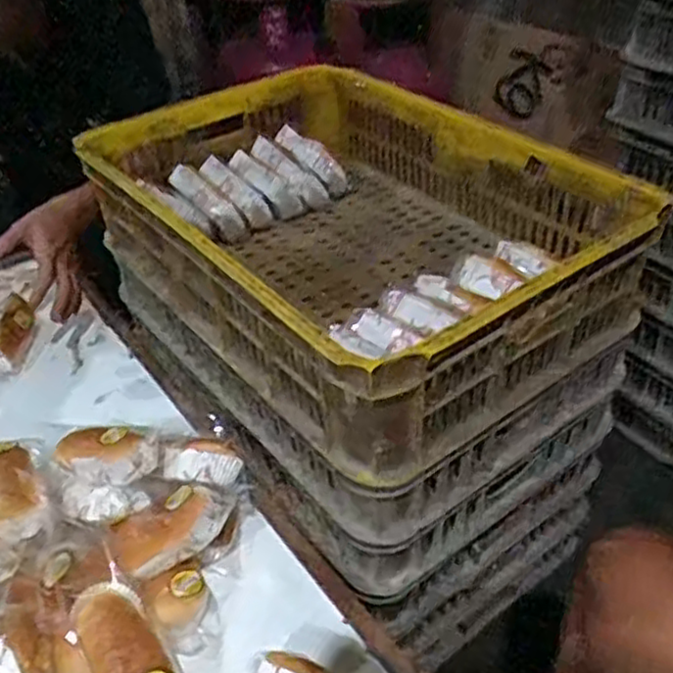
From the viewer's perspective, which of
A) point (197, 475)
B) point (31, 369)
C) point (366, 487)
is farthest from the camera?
point (31, 369)

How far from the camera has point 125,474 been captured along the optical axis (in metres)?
0.69

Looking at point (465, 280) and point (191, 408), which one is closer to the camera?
point (465, 280)

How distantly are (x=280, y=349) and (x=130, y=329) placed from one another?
18.19 inches

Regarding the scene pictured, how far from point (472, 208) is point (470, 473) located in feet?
1.31

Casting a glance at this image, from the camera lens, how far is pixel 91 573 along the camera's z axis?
0.69 meters

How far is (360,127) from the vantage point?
1065 mm

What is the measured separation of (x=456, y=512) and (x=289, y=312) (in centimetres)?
30.4

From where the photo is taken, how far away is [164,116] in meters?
1.05

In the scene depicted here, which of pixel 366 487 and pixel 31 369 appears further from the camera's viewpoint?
pixel 31 369

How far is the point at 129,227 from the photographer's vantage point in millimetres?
881

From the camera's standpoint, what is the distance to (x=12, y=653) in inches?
22.67

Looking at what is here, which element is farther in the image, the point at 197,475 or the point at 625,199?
the point at 625,199

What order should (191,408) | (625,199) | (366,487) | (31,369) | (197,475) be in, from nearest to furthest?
(366,487) → (197,475) → (625,199) → (191,408) → (31,369)

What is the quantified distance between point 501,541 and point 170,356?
0.48m

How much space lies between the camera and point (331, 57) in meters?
1.74

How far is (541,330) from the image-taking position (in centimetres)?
67.4

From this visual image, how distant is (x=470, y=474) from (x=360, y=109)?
0.57 metres

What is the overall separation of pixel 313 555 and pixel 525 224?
0.49 meters

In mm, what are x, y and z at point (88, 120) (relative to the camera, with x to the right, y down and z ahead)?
(-453, -396, 1330)

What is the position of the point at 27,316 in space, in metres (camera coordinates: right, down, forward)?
(-0.441, -0.028, 1.040)

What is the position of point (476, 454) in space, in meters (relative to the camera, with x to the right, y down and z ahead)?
(0.143, 0.120, 0.732)

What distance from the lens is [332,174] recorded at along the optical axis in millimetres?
1028
